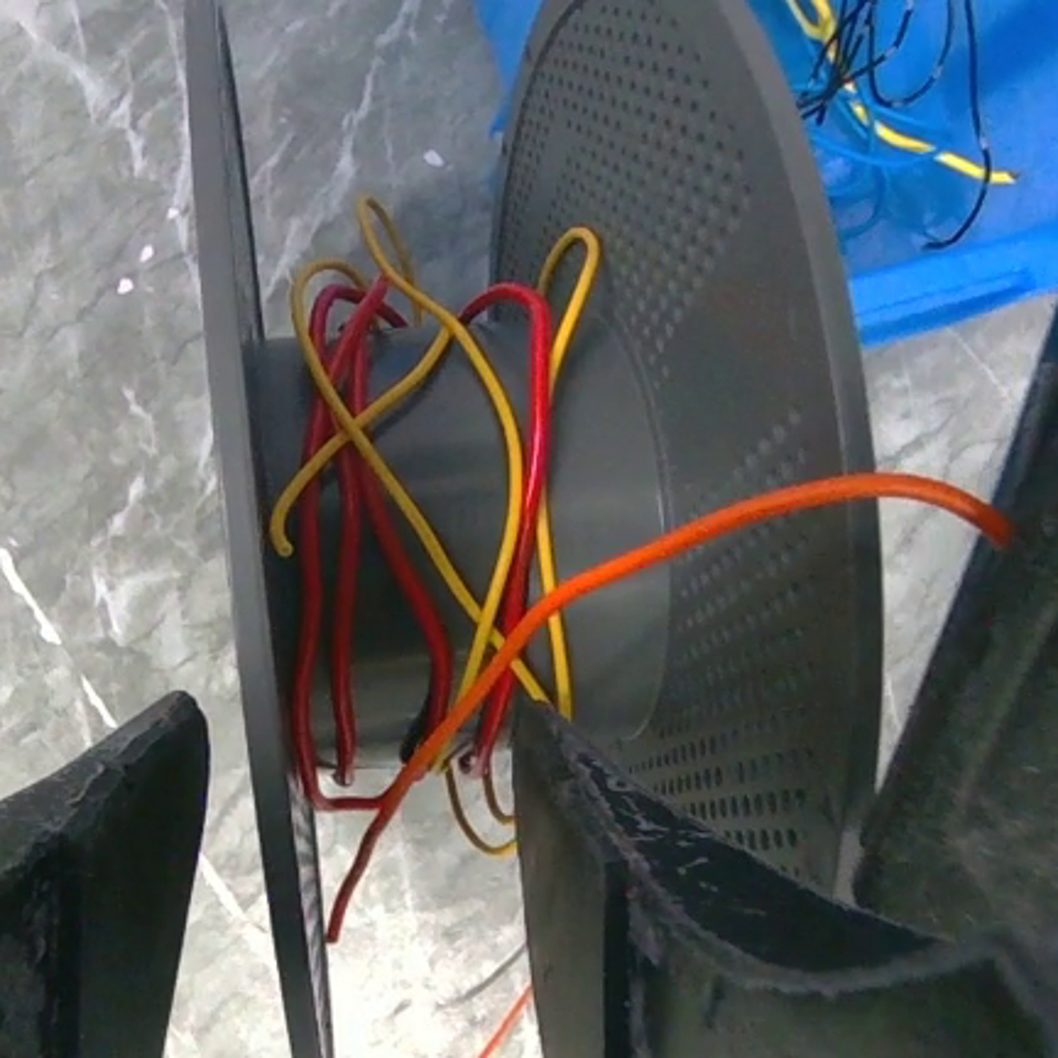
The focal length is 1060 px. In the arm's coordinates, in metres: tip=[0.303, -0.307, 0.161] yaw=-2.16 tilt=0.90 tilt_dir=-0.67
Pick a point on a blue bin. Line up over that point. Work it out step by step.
Blue bin: at (926, 287)
Going straight down, the gripper lands at: (352, 707)
Error right in the image: about 0.141 m
Error up in the image: about 0.094 m
Image right, in the arm's axes = (cos(yaw), sin(yaw)) = (cos(-2.16), sin(-2.16)) = (-0.556, -0.831)
Image up, in the arm's axes = (-sin(yaw), cos(yaw)) = (0.831, -0.556)
Move = error right * image right + error up * image up = 0.141 * (-0.556, -0.831) + 0.094 * (0.831, -0.556) = (0.000, -0.169) m
New position = tip + move = (0.303, -0.307) + (0.000, -0.169) = (0.303, -0.476) m
Length of the move = sqrt(0.000^2 + (-0.169)^2) = 0.169 m
Lined up already (within 0.02 m)? 0.169 >= 0.02, so no
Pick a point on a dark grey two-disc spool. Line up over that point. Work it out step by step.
Dark grey two-disc spool: at (711, 390)
Going straight down, the gripper lands at: (352, 707)
Error right in the image: about 0.045 m
Error up in the image: about 0.044 m
Image right, in the arm's axes = (cos(yaw), sin(yaw)) = (cos(-2.16), sin(-2.16)) = (-0.556, -0.831)
Image up, in the arm's axes = (-sin(yaw), cos(yaw)) = (0.831, -0.556)
Move = error right * image right + error up * image up = 0.045 * (-0.556, -0.831) + 0.044 * (0.831, -0.556) = (0.012, -0.062) m
New position = tip + move = (0.303, -0.307) + (0.012, -0.062) = (0.315, -0.369) m
Length of the move = sqrt(0.012^2 + (-0.062)^2) = 0.063 m
Lined up already (within 0.02 m)? 0.063 >= 0.02, so no
